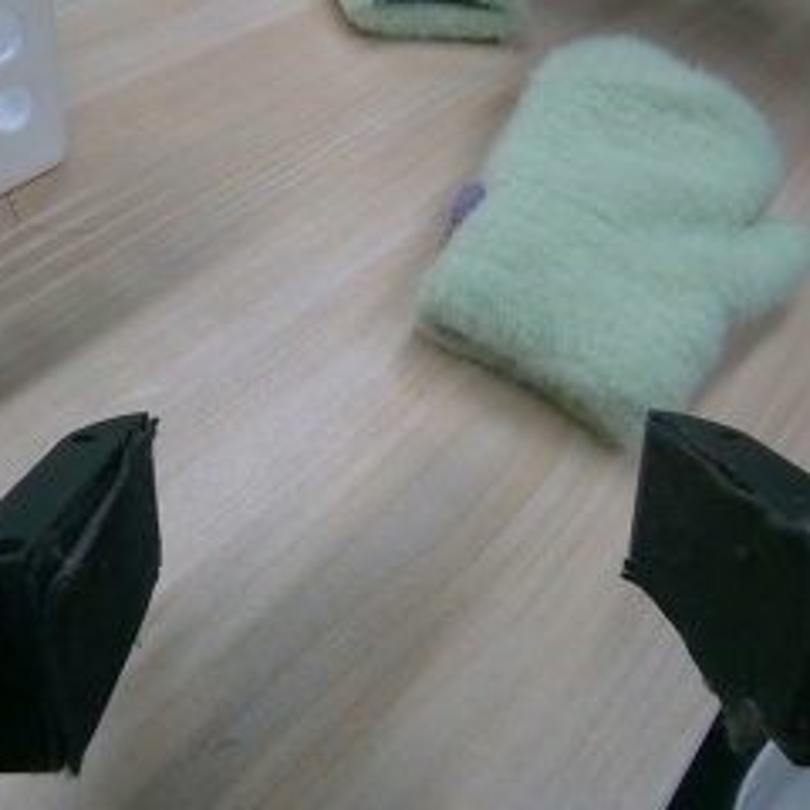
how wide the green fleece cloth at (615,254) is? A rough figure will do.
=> I'd put it at 68 mm.
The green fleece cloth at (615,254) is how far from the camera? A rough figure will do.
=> Approximately 154 mm.
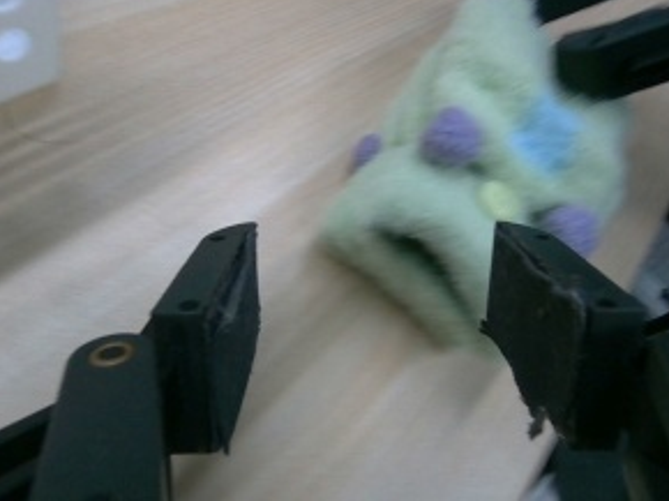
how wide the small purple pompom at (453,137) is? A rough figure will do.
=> I'd put it at 15 mm.
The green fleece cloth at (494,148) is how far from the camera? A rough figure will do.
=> Approximately 134 mm.
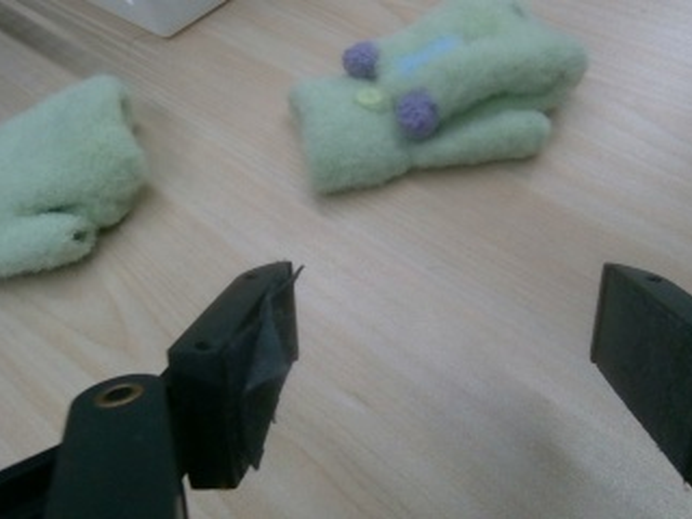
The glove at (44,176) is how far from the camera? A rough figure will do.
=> Approximately 160 mm.
